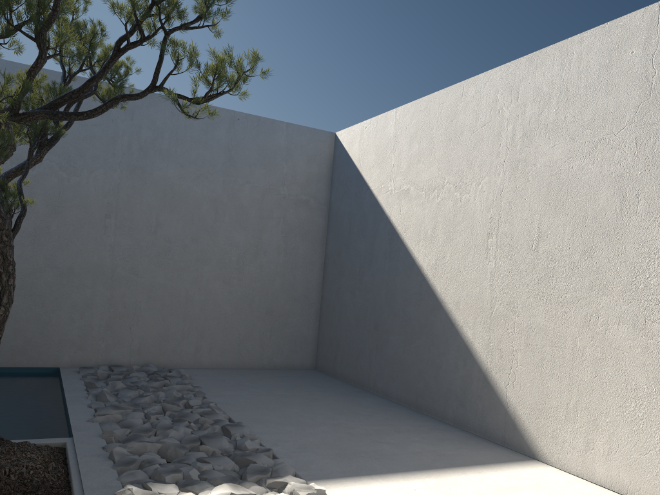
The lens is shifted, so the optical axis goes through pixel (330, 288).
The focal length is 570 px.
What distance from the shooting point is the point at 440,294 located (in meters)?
4.70

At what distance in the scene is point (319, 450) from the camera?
3507mm

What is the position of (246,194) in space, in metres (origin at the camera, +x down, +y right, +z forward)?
(-1.02, -0.90, 6.16)

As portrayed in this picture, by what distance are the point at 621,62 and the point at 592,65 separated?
207mm

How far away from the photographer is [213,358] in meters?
6.09

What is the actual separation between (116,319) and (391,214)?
2882 mm

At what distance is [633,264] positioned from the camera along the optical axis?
3.21 meters

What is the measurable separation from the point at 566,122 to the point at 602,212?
690 mm

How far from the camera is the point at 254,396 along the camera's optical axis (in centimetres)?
489

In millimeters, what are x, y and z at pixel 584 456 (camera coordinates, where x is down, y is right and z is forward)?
(1000, 1516, 3399)

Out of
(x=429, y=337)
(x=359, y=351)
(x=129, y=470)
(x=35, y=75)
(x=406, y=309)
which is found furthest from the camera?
(x=359, y=351)

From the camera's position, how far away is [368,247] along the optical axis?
5.76 meters

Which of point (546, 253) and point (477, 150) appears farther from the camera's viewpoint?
point (477, 150)

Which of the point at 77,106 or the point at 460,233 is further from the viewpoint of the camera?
the point at 460,233

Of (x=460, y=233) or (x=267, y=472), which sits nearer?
(x=267, y=472)

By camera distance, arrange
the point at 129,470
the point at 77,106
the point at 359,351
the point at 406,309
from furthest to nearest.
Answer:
the point at 359,351 > the point at 406,309 > the point at 77,106 > the point at 129,470

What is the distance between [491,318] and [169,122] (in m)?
3.73

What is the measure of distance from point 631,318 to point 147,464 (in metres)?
2.75

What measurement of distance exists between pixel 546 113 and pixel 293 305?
11.6 feet

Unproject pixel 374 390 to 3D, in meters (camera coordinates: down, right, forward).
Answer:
(0.98, 0.43, 5.49)

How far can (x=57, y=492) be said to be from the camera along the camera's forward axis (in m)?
2.59

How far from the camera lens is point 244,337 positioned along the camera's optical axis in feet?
20.5

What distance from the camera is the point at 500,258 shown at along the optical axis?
4.12 m
